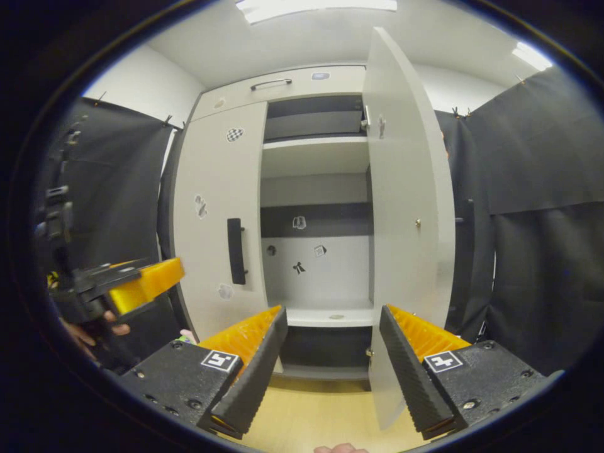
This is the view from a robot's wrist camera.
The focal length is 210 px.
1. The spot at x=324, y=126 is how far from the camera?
588mm
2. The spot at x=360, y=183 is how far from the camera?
654mm
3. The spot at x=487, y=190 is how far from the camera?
732mm
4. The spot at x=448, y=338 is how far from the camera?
72mm
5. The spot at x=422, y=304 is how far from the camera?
133mm
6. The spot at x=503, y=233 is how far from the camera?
644mm
